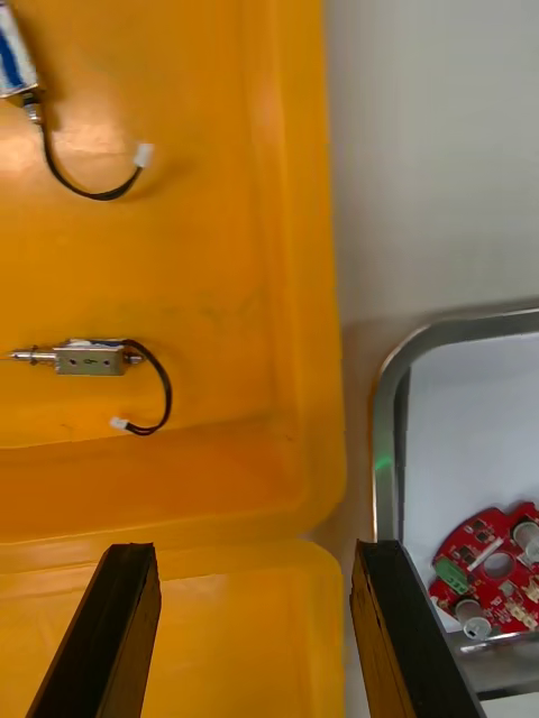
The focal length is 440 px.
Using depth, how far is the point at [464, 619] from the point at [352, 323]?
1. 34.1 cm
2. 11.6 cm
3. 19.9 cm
3.
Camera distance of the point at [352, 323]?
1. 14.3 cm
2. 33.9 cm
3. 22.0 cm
3.
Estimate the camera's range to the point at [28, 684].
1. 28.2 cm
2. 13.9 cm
1.
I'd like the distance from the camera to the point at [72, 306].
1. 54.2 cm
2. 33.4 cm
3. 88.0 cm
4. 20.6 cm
4.
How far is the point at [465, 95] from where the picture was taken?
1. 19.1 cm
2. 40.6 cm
1.
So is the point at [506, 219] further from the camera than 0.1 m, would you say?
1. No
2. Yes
2.
